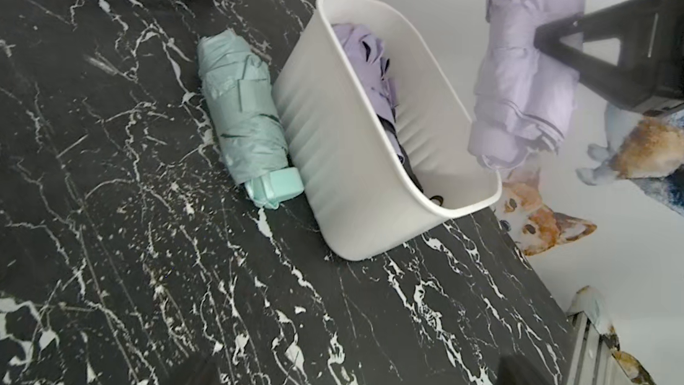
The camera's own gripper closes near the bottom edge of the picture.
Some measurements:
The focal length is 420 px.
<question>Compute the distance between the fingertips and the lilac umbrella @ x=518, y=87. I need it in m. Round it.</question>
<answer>around 0.26 meters</answer>
